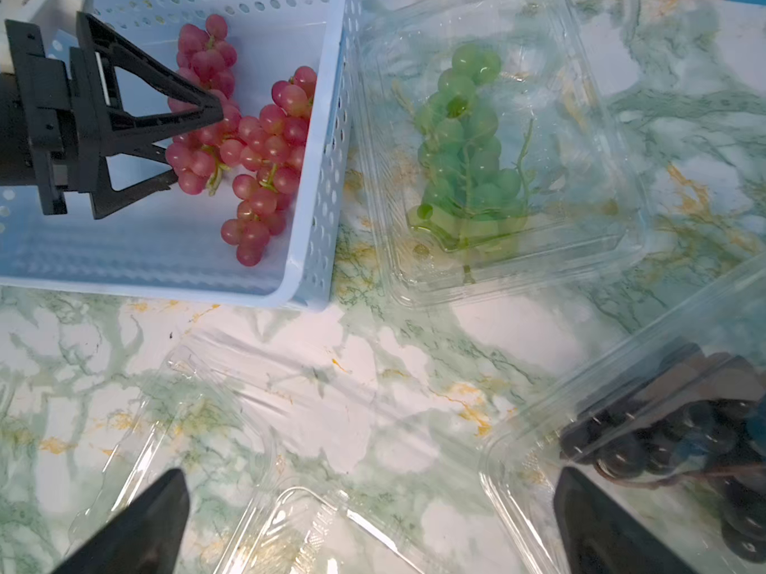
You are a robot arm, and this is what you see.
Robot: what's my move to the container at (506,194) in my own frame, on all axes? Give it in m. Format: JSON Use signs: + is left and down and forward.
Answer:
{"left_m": -0.087, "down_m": -0.026, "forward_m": 0.165}
